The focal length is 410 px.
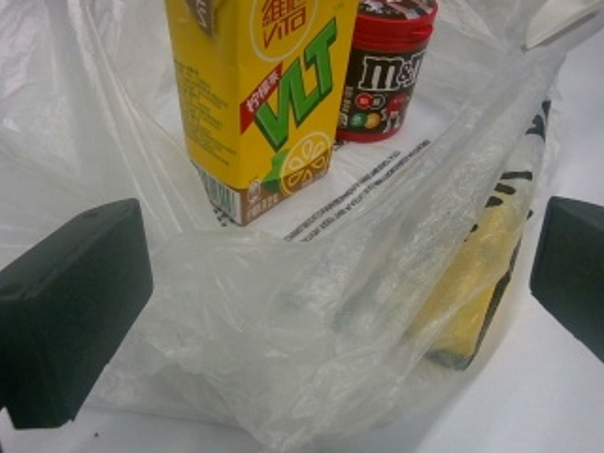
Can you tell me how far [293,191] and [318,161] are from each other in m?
0.020

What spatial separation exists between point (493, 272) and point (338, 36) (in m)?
0.112

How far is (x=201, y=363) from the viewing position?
0.114m

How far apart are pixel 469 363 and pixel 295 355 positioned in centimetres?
8.3

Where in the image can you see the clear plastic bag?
(291,331)

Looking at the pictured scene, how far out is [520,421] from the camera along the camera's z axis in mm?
148

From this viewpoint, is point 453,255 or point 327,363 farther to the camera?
point 453,255

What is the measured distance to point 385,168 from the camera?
0.234 m

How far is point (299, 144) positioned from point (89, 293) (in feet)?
0.449

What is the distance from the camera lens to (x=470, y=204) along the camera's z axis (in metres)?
0.154

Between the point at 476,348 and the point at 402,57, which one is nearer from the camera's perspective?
the point at 476,348

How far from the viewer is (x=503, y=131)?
0.176 metres

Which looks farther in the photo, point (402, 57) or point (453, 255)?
point (402, 57)

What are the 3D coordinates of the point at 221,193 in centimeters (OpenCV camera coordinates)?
(-3.6, -1.5, 18.8)

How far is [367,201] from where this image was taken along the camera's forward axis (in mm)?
216

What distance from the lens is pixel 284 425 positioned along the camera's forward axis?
0.332 feet

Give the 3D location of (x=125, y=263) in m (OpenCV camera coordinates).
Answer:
(-0.033, 0.007, 0.077)

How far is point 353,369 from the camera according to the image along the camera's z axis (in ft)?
0.370
